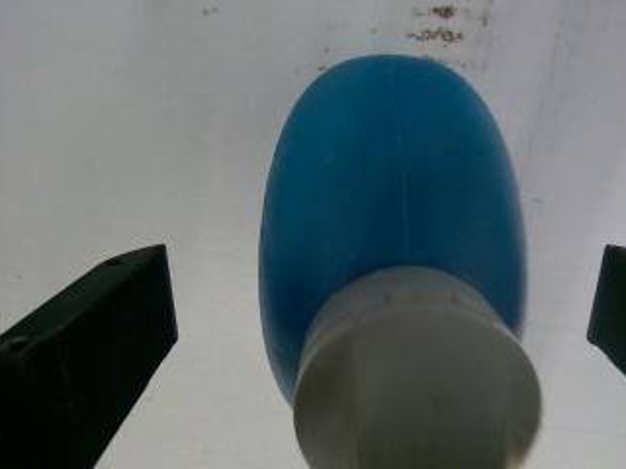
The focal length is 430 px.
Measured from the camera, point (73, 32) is 22.3 centimetres away.
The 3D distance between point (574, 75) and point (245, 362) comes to 24.9 centimetres.
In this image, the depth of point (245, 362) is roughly 27.1 centimetres.
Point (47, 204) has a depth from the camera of 25.0 centimetres.
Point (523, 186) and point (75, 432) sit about 23.0 centimetres from each other.
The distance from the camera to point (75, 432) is 6.6 centimetres.
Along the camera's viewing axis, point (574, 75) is 21.1 centimetres out.
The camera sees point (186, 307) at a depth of 26.3 centimetres.
